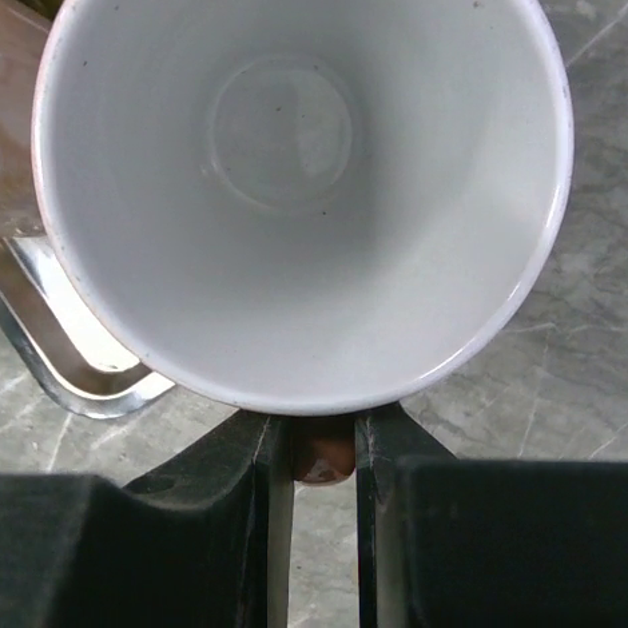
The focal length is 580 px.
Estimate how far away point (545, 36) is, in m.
0.087
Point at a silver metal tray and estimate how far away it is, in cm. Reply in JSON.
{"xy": [98, 381], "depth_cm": 27.3}
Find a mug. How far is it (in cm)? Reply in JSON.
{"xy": [303, 139], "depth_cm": 16.6}
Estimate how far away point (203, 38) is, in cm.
11.0
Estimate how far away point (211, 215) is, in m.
0.129
